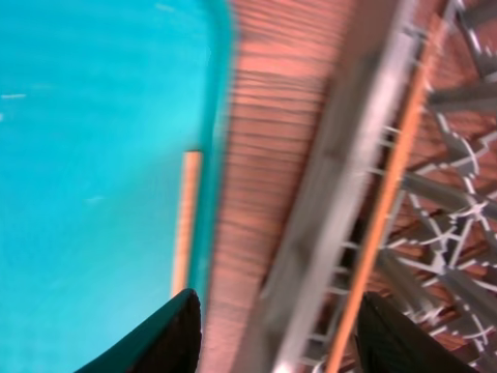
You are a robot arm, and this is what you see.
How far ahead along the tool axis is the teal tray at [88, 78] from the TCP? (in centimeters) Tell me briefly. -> 15.4 centimeters ahead.
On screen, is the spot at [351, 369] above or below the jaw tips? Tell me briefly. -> The spot at [351, 369] appears below the jaw tips in the photo.
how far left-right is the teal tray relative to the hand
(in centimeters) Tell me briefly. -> From here, 12.4 centimeters left.
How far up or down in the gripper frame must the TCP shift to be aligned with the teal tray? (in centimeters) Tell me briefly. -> It's 4.4 centimeters up.
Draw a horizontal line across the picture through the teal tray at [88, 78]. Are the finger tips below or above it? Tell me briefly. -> The finger tips appear below the teal tray at [88, 78] in the picture.
